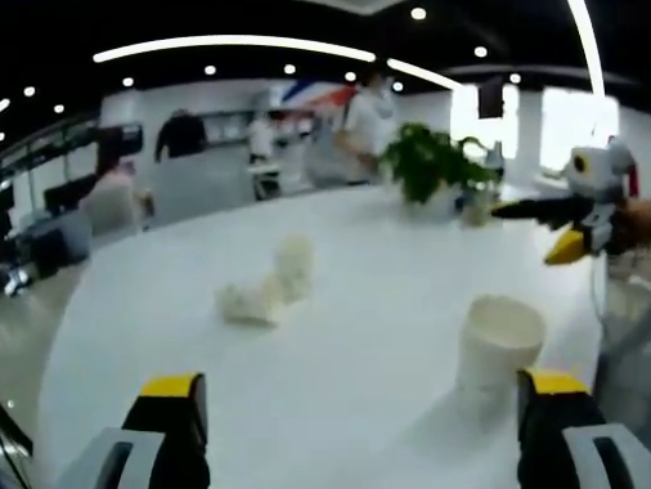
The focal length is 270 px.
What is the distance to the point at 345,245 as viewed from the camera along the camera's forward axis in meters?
0.646

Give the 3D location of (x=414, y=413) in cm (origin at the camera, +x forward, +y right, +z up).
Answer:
(21.6, 8.2, -16.1)

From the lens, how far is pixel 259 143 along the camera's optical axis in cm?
486.6

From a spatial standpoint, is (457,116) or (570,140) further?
(457,116)

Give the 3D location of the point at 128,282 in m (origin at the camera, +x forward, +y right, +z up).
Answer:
(0.509, -0.461, -0.079)

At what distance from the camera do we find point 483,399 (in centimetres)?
18.2

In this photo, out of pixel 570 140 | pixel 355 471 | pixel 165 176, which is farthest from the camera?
pixel 570 140

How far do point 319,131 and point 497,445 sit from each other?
5.254 metres

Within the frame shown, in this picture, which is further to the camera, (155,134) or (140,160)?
(155,134)

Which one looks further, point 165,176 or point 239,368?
point 165,176

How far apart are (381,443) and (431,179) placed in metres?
0.726

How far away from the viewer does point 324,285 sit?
46.8cm

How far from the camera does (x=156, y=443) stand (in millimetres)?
177

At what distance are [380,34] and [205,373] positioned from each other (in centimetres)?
461.8

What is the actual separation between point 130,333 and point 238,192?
87.4 centimetres

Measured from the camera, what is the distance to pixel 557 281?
0.406m

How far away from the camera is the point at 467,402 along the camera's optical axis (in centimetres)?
20.0

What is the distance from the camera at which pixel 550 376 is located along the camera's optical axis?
74 millimetres

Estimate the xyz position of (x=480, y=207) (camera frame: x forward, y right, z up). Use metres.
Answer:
(0.737, 0.469, 0.118)

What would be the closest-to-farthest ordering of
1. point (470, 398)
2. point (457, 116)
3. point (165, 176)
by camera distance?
point (470, 398) → point (165, 176) → point (457, 116)

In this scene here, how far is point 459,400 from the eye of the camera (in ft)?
0.710

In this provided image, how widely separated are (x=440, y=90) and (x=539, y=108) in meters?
2.357

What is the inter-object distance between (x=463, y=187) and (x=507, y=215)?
1.720 feet
